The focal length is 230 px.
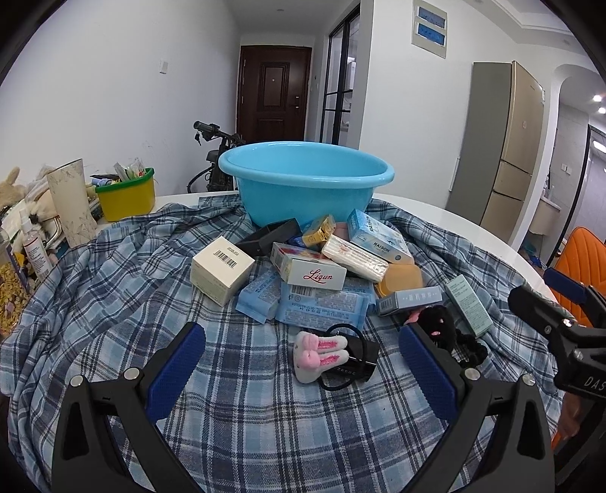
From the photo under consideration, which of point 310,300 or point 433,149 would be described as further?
point 433,149

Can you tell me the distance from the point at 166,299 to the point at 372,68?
1.71 metres

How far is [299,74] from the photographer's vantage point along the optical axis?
3.08 m

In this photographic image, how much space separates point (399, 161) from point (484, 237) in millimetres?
1298

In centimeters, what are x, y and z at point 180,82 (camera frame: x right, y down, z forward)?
(-82.3, -117.0, 107.2)

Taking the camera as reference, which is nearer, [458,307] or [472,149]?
[458,307]

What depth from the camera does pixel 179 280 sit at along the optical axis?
0.826ft

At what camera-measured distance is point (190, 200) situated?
49.4cm

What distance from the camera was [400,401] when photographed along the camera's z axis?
0.543 feet

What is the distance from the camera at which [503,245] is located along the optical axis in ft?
1.51

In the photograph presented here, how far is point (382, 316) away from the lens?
0.820 ft

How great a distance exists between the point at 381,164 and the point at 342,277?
280mm

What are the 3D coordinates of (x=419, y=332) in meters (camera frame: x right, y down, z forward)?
(0.054, 0.035, 0.095)

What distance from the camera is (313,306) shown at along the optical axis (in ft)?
0.71

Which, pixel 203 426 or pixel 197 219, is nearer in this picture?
pixel 203 426

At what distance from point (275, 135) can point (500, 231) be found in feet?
12.07

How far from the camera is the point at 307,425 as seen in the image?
14.8 centimetres

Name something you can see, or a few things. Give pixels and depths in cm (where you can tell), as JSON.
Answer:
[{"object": "cream cube box", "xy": [222, 271], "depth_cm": 22.7}, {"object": "tall cream cup", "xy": [72, 202]}, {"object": "pink bunny hair tie", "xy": [320, 354]}, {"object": "orange chair", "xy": [579, 258]}, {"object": "light blue basin", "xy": [306, 182], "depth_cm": 26.3}, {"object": "yellow-green tub", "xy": [126, 193], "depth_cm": 36.3}]
